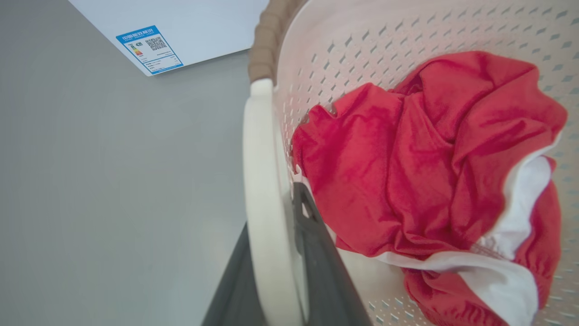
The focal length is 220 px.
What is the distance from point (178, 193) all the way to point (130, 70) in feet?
0.497

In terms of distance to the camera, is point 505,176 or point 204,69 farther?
point 204,69

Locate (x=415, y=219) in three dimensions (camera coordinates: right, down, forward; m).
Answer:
(0.102, 0.038, 0.179)

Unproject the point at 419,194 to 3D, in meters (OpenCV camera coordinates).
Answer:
(0.104, 0.018, 0.178)

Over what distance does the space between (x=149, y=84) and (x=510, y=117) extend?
334mm

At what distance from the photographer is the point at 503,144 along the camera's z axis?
153 millimetres

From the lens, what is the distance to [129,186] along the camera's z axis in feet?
0.747

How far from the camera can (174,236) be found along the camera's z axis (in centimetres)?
22.6

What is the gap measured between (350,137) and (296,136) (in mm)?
47

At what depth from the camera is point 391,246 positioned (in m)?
0.181

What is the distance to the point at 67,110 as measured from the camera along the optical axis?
0.233 metres

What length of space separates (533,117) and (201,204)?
0.287 metres

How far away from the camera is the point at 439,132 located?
0.568 feet

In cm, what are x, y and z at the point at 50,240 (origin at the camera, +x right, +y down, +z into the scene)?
(-24.6, 7.0, 21.4)

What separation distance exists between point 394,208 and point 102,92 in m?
0.324

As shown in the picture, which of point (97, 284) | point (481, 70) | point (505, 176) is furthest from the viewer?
point (97, 284)

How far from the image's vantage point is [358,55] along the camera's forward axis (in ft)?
0.519

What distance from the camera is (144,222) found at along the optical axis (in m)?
0.225

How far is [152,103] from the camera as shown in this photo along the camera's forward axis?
24.1 cm

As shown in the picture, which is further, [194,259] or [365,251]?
[194,259]

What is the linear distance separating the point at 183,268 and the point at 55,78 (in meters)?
0.259

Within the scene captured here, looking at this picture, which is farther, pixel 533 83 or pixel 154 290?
pixel 154 290

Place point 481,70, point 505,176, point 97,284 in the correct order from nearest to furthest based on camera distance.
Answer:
point 505,176 < point 481,70 < point 97,284
